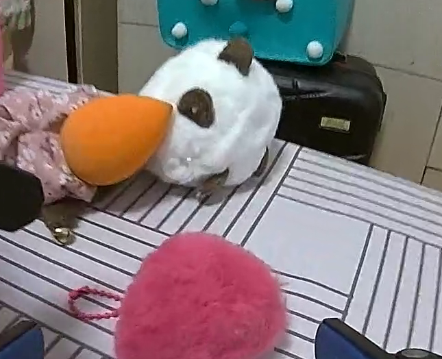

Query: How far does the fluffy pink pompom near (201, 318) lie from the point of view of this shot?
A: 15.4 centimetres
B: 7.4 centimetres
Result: A
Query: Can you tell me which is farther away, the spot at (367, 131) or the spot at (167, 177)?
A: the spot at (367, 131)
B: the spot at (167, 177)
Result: A
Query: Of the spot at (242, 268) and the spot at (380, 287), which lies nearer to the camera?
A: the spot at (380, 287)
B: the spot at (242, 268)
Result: B
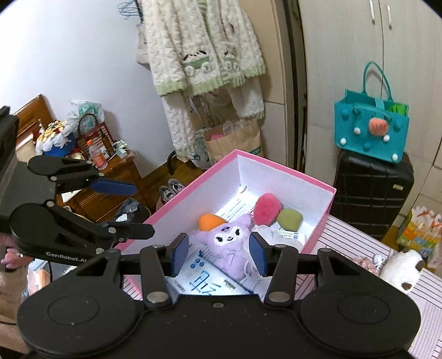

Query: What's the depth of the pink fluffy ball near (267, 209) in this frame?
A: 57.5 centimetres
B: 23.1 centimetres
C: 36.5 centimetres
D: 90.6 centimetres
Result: C
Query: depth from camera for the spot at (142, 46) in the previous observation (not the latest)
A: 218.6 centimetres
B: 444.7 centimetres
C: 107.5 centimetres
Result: C
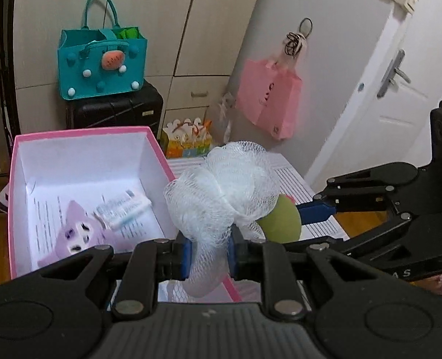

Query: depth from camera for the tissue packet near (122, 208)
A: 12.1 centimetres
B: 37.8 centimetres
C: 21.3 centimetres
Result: B
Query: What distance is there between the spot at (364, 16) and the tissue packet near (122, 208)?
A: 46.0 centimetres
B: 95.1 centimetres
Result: B
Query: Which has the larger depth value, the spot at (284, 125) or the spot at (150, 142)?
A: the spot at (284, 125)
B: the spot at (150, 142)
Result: A
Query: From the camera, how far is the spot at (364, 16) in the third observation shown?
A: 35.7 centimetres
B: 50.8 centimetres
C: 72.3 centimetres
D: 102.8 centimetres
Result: C
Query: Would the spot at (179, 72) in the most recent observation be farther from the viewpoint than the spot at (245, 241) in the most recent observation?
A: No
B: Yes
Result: B
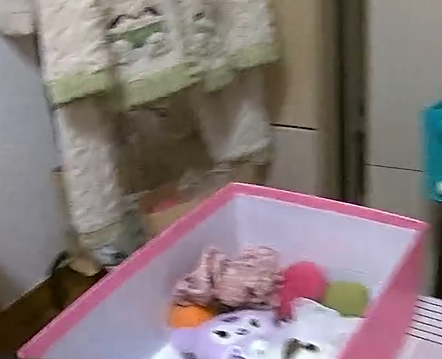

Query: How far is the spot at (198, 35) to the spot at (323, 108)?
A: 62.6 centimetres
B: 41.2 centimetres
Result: B
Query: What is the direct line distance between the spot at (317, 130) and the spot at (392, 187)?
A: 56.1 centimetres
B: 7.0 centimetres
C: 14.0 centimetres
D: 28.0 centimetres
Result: D
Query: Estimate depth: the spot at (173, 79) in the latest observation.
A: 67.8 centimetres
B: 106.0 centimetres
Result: B
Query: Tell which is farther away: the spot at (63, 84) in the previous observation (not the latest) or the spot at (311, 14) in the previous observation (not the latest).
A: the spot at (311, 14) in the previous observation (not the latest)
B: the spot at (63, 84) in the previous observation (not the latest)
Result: A
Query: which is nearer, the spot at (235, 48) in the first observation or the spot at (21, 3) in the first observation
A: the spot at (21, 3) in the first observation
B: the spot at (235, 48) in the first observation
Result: B
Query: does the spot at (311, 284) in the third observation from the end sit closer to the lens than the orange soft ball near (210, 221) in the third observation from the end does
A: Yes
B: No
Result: A
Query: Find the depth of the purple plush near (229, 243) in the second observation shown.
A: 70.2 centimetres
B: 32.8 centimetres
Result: B
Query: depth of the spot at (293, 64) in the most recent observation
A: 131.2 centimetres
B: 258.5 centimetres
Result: A
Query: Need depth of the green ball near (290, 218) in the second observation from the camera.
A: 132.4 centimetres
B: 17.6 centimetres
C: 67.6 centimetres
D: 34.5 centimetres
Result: D
